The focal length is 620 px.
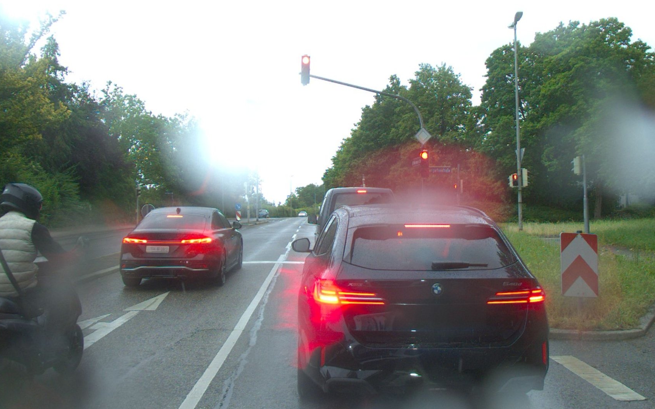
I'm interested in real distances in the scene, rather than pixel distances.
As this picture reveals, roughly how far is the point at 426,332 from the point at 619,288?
204 inches

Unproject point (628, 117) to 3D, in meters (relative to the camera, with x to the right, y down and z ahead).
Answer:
(8.93, -2.46, 18.24)

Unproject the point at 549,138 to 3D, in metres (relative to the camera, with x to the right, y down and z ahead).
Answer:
(17.80, -5.09, 49.60)

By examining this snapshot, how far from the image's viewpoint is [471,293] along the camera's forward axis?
412 cm

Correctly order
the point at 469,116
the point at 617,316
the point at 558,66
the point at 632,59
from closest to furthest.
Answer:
the point at 617,316 → the point at 632,59 → the point at 558,66 → the point at 469,116

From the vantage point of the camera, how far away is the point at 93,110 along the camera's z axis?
131 ft

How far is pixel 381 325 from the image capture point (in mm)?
4147

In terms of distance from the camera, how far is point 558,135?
48.1 meters

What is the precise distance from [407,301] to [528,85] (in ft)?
157

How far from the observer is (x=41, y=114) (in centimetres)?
2826

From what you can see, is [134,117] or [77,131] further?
[134,117]

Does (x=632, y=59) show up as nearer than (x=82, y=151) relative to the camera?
No

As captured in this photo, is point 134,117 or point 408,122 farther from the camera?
point 134,117

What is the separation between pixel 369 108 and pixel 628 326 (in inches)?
2381

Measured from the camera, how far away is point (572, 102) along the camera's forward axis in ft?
145

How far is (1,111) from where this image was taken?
1050 inches

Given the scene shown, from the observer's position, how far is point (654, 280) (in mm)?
9168

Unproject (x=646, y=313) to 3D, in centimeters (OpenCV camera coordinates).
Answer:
(405, 132, 784)

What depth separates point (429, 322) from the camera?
413 cm

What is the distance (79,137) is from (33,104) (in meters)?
8.42

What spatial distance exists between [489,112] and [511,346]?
48.7 meters

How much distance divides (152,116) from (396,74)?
29407 mm

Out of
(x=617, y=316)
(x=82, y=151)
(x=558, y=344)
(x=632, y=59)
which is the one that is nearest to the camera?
(x=558, y=344)
